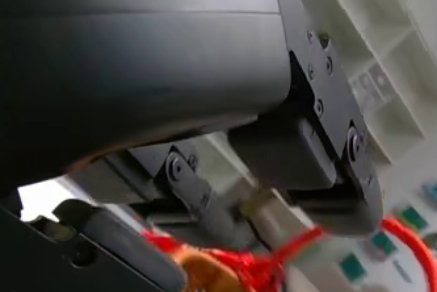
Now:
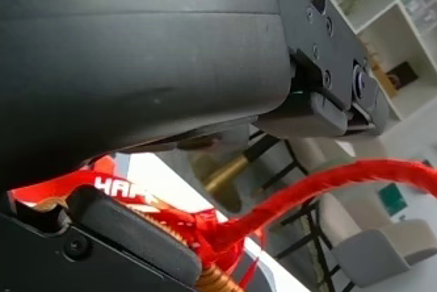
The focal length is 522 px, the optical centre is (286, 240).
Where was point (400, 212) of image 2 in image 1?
[361, 279]
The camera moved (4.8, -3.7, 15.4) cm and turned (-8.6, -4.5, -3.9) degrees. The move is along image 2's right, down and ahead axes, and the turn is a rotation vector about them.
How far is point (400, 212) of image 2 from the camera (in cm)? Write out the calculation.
Same point in image 1: (361, 279)
Lens distortion: small
Corrected for the turn = (361, 279) rotated by (8.6, 4.5, 3.9) degrees = (403, 207)
Shift in y = 207 - 212 = -5 px, too small to triangulate
Estimated depth ≈ 362.1 cm
